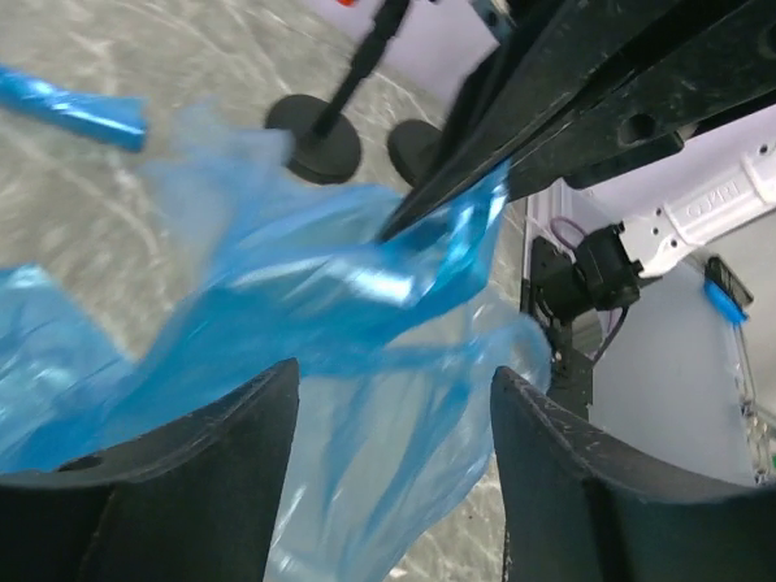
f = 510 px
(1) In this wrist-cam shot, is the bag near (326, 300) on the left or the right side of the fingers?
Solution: left
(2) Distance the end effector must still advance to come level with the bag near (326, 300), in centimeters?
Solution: 1.9 cm
